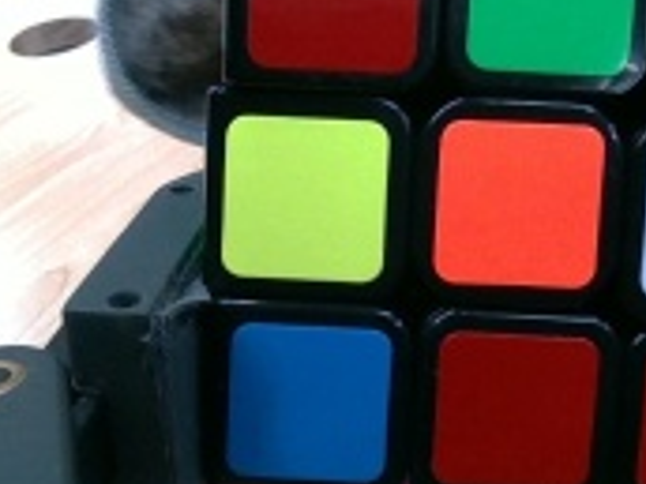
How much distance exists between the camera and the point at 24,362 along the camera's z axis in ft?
0.250

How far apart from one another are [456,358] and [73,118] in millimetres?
339

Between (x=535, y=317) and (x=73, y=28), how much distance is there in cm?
44.0

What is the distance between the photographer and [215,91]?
81mm

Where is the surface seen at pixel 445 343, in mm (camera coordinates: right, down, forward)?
(12, 10, 82)

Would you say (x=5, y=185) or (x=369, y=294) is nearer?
(x=369, y=294)

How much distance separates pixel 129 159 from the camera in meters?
0.354

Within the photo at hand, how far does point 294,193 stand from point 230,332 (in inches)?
0.62

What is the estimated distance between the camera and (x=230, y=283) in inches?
3.34

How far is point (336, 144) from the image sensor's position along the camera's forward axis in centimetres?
8.0

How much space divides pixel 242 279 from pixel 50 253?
243mm

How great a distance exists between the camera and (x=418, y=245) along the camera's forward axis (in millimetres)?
82

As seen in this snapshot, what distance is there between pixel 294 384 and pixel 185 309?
1.4 cm

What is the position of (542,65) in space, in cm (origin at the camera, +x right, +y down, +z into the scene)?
(2.1, -1.7, 7.7)

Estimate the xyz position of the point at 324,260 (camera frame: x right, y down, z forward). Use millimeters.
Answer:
(0, 2, 83)

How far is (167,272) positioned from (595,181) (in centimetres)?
4.3

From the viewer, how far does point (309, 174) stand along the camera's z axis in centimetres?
8.1

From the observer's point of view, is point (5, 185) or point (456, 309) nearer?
point (456, 309)

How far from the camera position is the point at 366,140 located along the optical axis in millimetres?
80

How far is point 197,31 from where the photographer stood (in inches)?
5.03
